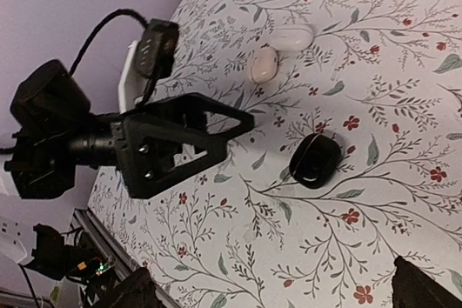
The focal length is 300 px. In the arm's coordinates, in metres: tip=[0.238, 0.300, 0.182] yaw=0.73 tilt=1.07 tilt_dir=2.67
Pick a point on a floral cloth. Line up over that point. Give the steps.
Floral cloth: at (422, 71)
Going straight down, the gripper lands at: (388, 275)
Offset right in the image ≈ 0.073 m
Offset up in the image ≈ 0.184 m
Image right, in the arm's axes = (cos(yaw), sin(yaw)) = (cos(0.73), sin(0.73)) = (0.745, 0.667)
Image up, in the arm's axes = (-sin(yaw), cos(yaw)) = (-0.667, 0.745)
Move = offset right · image right + offset up · image up = 0.073 · (0.745, 0.667) + 0.184 · (-0.667, 0.745) = (-0.068, 0.186) m
Goal = tip + move = (0.238, 0.300) + (-0.068, 0.186) = (0.170, 0.486) m
Length of the move = √((-0.068)² + 0.186²) = 0.198 m
Lined up already (within 0.02 m)? 0.198 ≥ 0.02, so no
